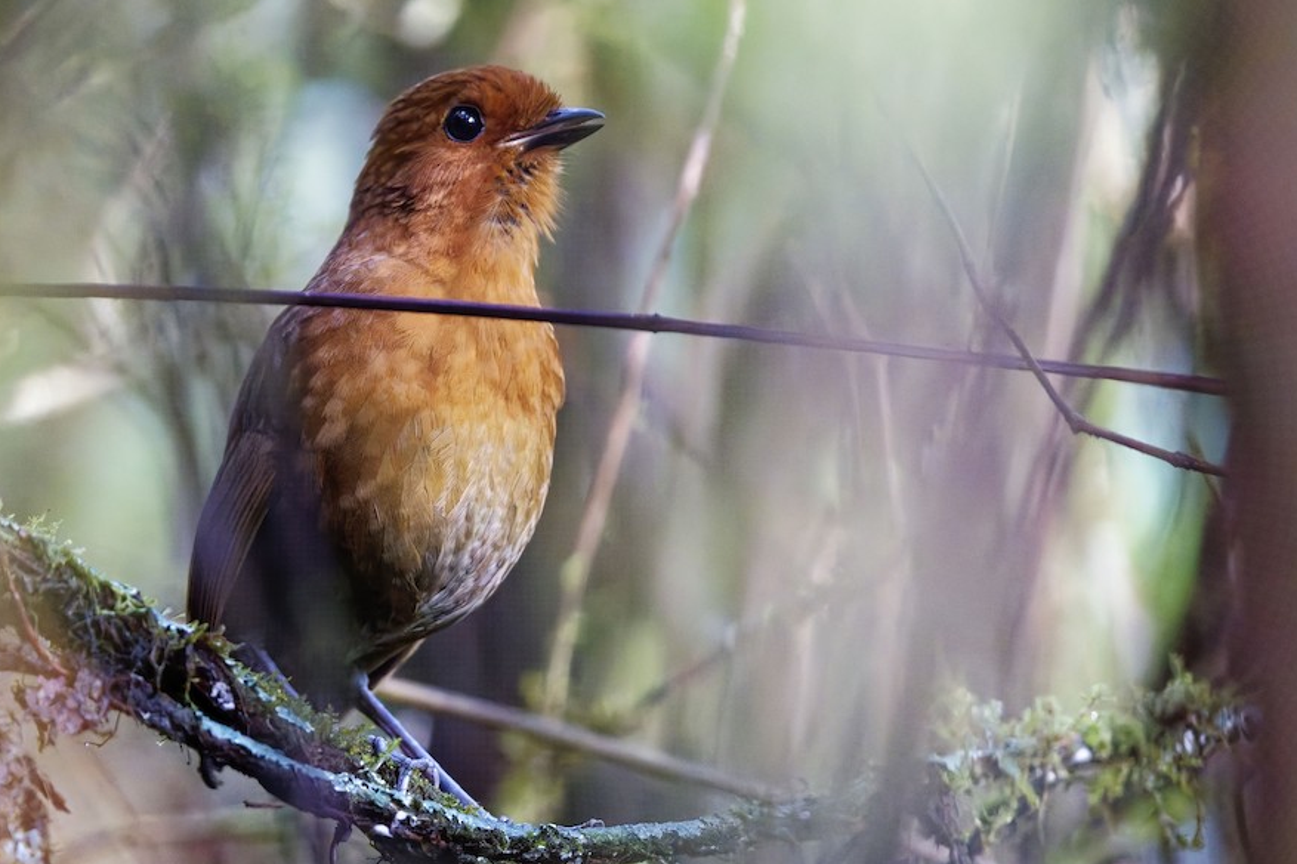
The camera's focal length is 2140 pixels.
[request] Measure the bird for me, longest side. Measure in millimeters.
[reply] approx. 180 mm
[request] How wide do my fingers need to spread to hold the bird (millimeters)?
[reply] approx. 85 mm
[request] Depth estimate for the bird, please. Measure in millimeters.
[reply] approx. 564 mm
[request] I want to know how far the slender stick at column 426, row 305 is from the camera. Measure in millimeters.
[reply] approx. 483 mm
